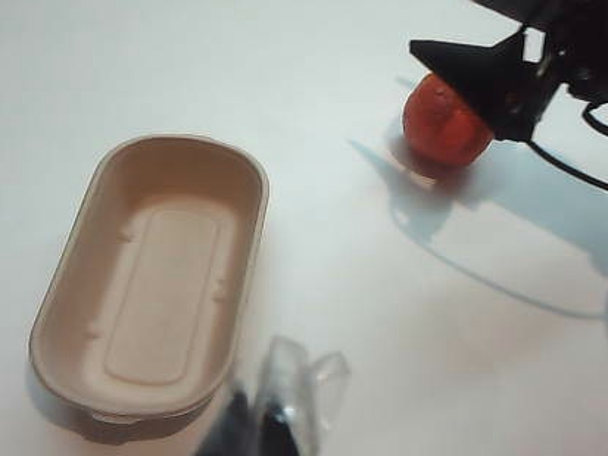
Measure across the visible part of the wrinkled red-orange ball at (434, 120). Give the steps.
Actual size ≈ 6.8 cm
Edges: (409, 95), (473, 159)
Size in the image = √((473 − 409)² + (159 − 95)²) = 91 px
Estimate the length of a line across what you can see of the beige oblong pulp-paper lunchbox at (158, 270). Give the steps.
Actual size ≈ 19.3 cm
Edges: (105, 419), (207, 138)
Size in the image = √((207 − 105)² + (419 − 138)²) = 299 px
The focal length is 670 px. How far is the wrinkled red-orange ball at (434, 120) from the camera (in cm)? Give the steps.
Depth = focal length × actual size / size in the image = 670 × 6.8 / 91 = 50.1 cm
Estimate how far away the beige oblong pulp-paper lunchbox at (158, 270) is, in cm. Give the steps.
Depth = focal length × actual size / size in the image = 670 × 19.3 / 299 = 43.2 cm
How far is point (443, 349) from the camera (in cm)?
44.6
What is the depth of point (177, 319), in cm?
43.5
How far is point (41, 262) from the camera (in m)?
0.452
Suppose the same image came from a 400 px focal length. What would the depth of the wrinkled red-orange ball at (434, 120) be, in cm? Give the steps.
Depth = focal length × actual size / size in the image = 400 × 6.8 / 91 = 29.9 cm
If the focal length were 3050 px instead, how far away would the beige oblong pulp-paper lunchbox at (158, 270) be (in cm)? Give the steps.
Depth = focal length × actual size / size in the image = 3050 × 19.3 / 299 = 196.9 cm
